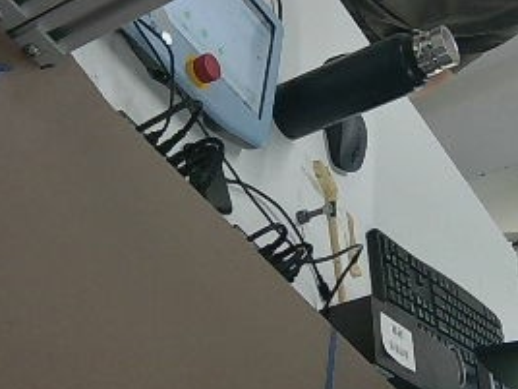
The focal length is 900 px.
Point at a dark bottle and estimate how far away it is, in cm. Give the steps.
Position in the image: (393, 66)
Endpoints: (353, 53), (374, 105)
Size in pixels = √((374 - 353)² + (105 - 53)²) = 56 px
Actual size ≈ 6.5 cm
Distance from the camera = focal length × actual size / size in pixels = 900 × 6.5 / 56 = 104.5 cm
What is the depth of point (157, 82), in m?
0.876
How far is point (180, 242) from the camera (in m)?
0.658
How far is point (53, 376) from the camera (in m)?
0.512
